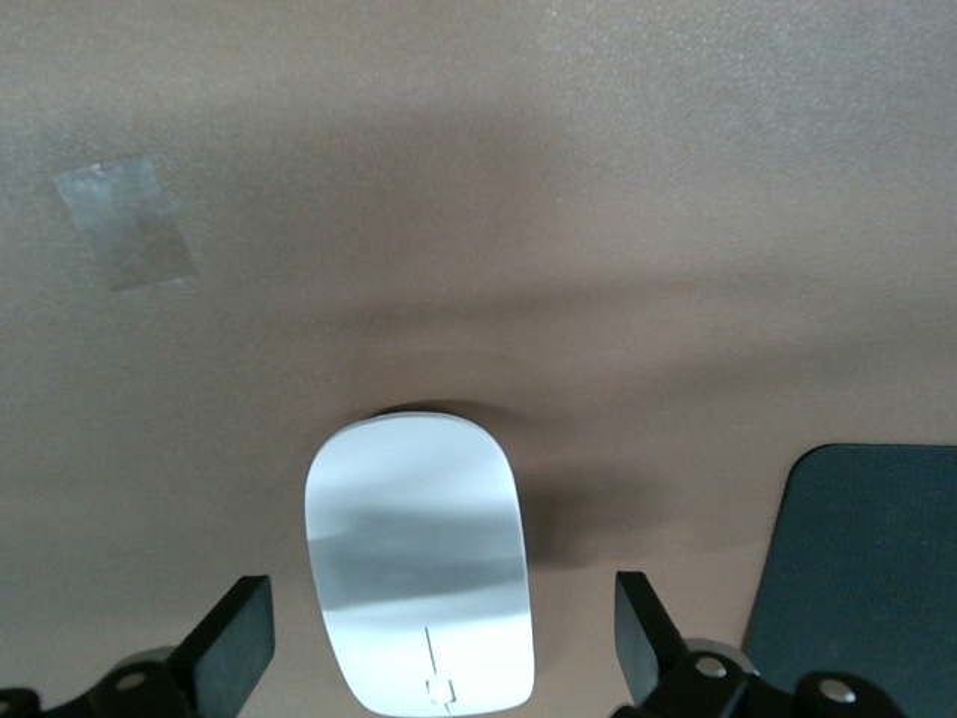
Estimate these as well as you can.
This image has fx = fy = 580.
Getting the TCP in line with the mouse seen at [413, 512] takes 0.3 inches to the left and 0.9 inches up.
